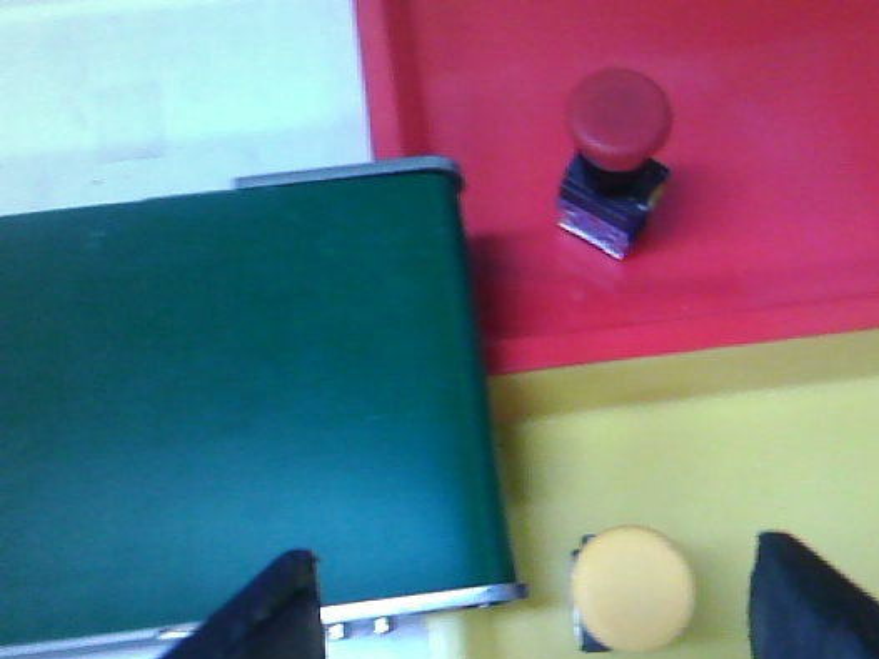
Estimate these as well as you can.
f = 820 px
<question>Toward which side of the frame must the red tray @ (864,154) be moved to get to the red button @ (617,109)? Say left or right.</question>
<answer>left</answer>
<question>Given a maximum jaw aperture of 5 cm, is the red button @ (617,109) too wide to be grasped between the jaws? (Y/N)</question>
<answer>N</answer>
